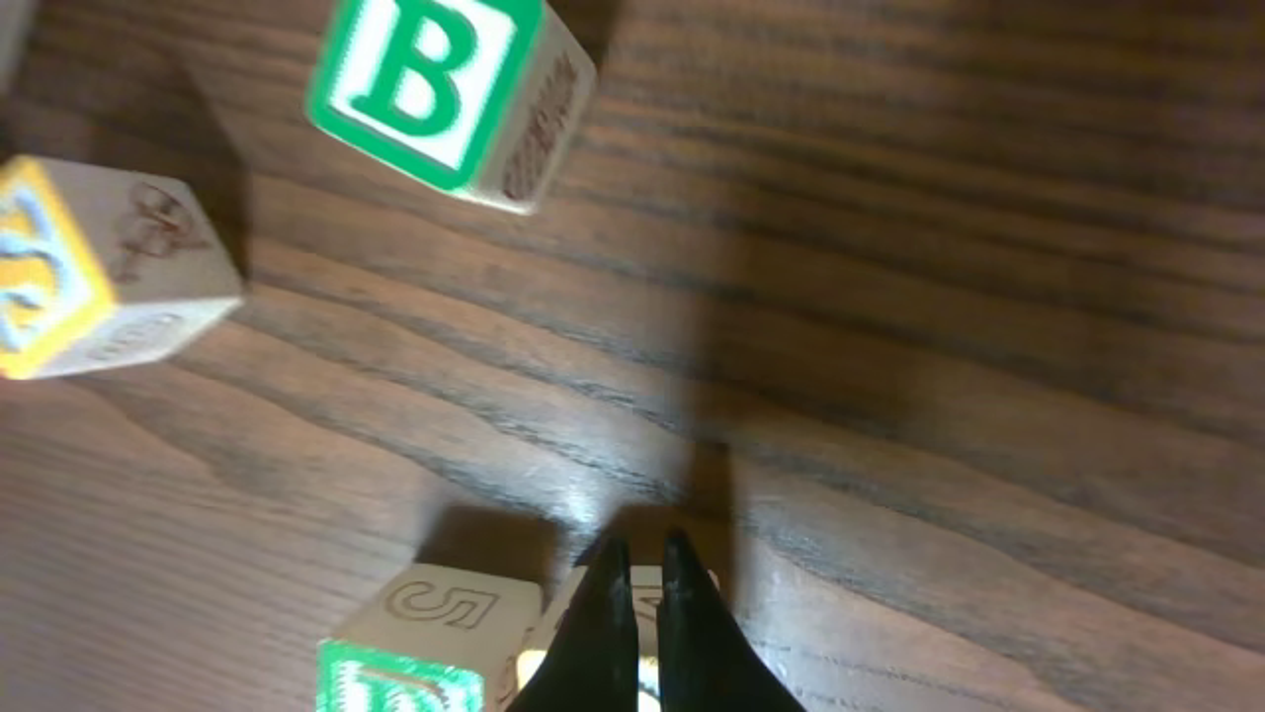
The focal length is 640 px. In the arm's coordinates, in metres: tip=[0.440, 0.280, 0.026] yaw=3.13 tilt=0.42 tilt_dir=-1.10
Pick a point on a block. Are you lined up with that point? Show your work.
Block: pixel (121, 283)
Where the gripper would land: (657, 524)
Offset right in the picture ~ -0.091 m
Offset up in the picture ~ 0.045 m
Picture right, in the arm's axes = (cos(yaw), sin(yaw)) = (cos(3.13), sin(3.13)) = (-1.000, 0.012)
Picture up, in the arm's axes = (-sin(yaw), cos(yaw)) = (-0.012, -1.000)
Move = offset right * picture right + offset up * picture up = -0.091 * (-1.000, 0.012) + 0.045 * (-0.012, -1.000) = (0.090, -0.046) m
Goal = tip + move = (0.440, 0.280) + (0.090, -0.046) = (0.530, 0.234) m
Distance to move = sqrt(0.090**2 + (-0.046)**2) = 0.101 m
Lined up (within 0.02 m)? 0.101 >= 0.02, so no
